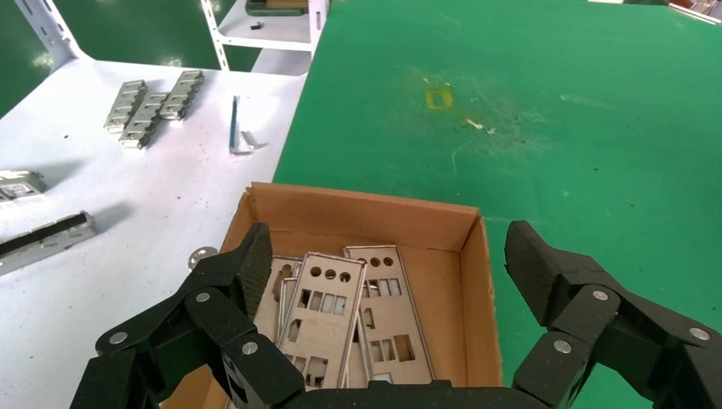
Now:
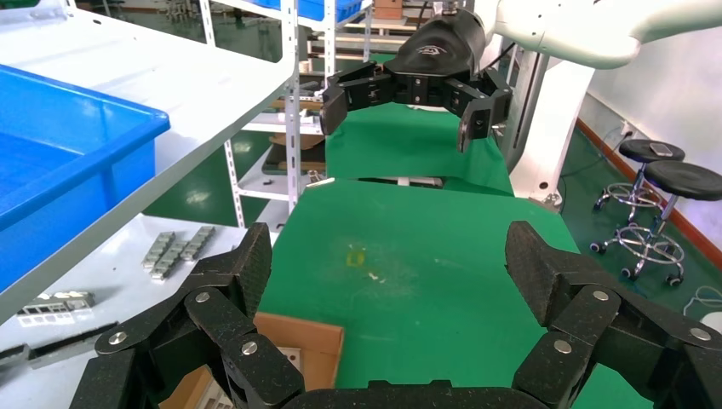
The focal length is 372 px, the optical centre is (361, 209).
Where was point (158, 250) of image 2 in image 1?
[126, 106]
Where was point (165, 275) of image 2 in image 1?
[143, 142]
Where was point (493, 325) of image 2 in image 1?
[681, 191]
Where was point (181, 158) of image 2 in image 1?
out of view
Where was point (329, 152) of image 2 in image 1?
out of view
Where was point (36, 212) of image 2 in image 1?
out of view
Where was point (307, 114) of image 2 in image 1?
out of view
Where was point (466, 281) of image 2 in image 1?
[617, 127]
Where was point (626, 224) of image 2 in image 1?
hidden
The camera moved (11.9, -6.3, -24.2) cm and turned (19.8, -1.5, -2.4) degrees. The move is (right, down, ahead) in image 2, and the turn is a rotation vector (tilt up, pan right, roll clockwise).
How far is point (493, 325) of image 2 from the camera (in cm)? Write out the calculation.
Same point in image 1: (681, 191)
Lens distortion: small
Without the rotation = (681, 191) rotated by (-19.8, 1.5, 2.4) degrees = (713, 339)
Parallax in x = 713 - 493 = 220 px
Pixels from centre = 713 - 361 = 352 px
Depth = (focal length * move right - pixels from centre * move ahead) / parallax = (372 * 11.9 - 352 * (-24.2)) / 220 = (4426.8 - (-8518.4)) / 220 = 12945.2 / 220 = 58.8 cm
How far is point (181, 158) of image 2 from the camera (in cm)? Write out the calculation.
Same point in image 1: out of view, so can't triangulate
Depth ≈ 40.5 cm
